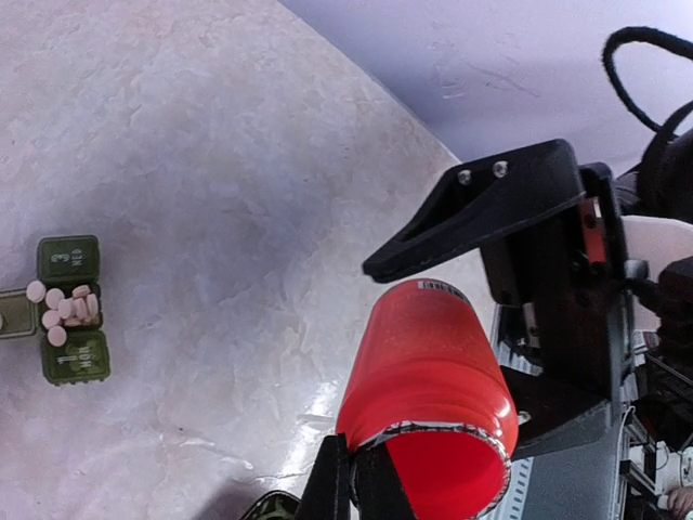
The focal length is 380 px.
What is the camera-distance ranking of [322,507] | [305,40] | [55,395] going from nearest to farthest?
[322,507] → [55,395] → [305,40]

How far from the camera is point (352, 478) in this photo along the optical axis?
0.256 feet

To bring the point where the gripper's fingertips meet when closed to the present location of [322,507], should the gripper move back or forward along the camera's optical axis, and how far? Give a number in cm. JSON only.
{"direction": "back", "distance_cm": 3.2}

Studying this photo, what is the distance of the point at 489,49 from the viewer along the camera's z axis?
1.581 ft

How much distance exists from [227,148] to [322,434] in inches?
9.81

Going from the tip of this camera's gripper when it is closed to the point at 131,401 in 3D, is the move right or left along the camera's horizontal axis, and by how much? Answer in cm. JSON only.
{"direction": "left", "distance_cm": 13.6}

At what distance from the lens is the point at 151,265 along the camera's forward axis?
0.793ft

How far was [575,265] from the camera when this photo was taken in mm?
135

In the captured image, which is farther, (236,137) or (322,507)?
(236,137)

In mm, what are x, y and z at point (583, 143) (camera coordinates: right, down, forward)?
(384, -191, 523)

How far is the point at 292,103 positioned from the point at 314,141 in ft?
0.172

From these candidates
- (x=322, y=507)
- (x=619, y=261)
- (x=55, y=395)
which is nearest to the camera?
(x=322, y=507)

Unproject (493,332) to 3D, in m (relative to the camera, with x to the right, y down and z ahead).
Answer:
(0.178, 0.088, 0.442)

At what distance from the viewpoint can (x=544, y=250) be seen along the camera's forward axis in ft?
0.481

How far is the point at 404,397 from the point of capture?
8.8 cm

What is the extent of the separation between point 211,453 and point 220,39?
400 millimetres

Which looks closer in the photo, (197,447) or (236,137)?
(197,447)

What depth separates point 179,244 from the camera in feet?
0.853

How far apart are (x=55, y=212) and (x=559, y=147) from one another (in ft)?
0.951

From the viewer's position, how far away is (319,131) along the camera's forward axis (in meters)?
0.394

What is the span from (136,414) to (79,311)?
0.239 ft

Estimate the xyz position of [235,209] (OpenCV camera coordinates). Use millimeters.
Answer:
(-91, -41, 299)

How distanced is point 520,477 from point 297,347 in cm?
32.0

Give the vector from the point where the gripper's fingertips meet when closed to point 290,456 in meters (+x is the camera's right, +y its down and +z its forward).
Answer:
(-0.042, 0.090, 0.154)

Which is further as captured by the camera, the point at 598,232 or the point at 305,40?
the point at 305,40

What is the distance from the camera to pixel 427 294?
15.0 cm

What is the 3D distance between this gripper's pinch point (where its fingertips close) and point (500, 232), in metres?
0.078
